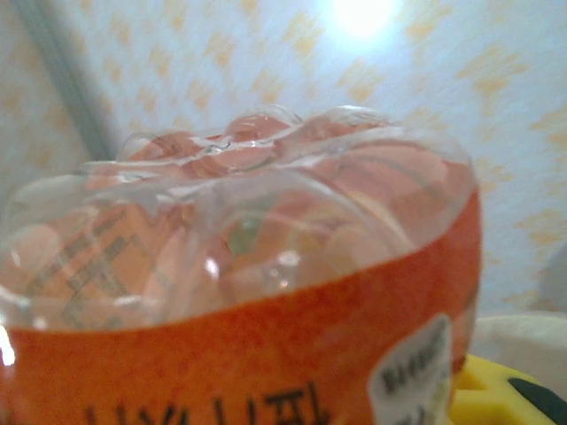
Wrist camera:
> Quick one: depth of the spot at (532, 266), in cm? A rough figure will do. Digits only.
43
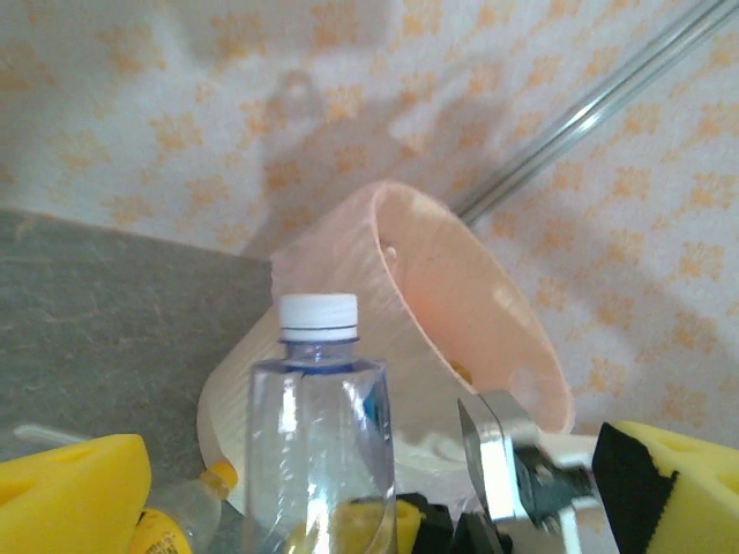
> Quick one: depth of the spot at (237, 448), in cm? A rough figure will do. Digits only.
43
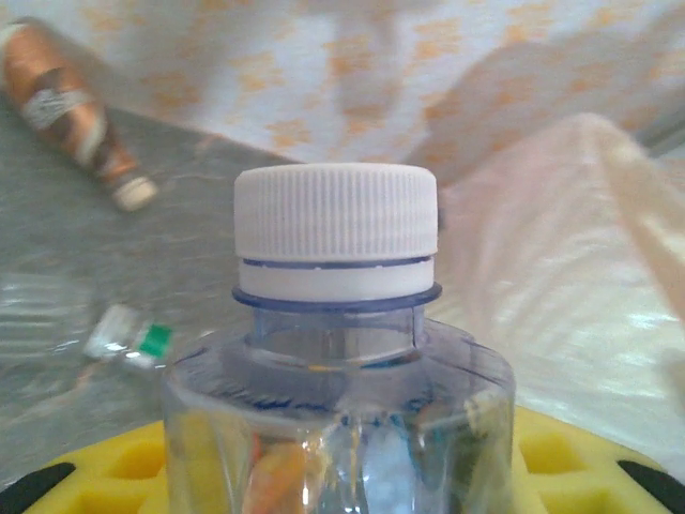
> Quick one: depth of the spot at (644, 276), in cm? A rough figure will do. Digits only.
23
